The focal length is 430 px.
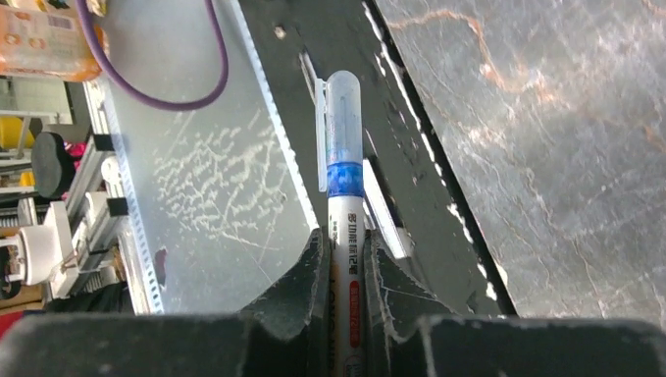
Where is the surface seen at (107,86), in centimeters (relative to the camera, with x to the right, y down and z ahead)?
(-34.4, -15.5, 66.5)

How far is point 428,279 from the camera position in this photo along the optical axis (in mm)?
258

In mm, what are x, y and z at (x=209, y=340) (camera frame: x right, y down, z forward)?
(-10, 12, 34)

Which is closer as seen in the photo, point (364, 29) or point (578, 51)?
point (578, 51)

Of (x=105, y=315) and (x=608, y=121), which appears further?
(x=608, y=121)

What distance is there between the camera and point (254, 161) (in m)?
0.382

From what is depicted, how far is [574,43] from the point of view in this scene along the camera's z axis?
187 mm

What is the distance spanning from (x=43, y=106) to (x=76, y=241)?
13.795 ft

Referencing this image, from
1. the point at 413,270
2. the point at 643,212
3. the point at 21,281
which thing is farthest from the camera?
the point at 21,281

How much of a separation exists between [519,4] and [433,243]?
13.7cm

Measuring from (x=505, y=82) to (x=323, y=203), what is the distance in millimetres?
157

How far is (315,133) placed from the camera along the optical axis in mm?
319

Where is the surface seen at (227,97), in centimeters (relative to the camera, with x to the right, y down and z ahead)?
(-10.0, -8.6, 40.9)

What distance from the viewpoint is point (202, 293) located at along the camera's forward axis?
476 millimetres

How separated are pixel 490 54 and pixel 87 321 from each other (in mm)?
224

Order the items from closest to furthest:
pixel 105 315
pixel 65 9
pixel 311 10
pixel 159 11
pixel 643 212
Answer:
pixel 105 315 < pixel 643 212 < pixel 311 10 < pixel 159 11 < pixel 65 9

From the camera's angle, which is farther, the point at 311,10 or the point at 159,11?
the point at 159,11

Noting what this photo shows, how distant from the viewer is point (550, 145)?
0.652 feet

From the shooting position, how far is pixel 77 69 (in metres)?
0.631

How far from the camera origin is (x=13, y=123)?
4071 mm

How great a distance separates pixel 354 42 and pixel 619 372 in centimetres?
28.0

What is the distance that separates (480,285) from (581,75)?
0.119 metres

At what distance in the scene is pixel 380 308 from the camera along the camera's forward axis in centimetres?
8.1
